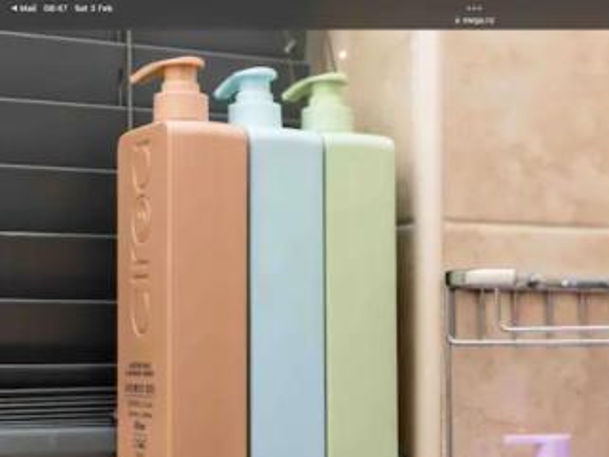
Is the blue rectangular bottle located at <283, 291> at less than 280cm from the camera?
Yes.
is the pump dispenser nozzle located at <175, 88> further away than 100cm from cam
Yes.
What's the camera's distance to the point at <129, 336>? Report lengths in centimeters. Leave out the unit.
139.6
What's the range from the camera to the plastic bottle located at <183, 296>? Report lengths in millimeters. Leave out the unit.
1348
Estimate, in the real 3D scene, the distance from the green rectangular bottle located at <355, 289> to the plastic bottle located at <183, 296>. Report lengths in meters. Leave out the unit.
0.126
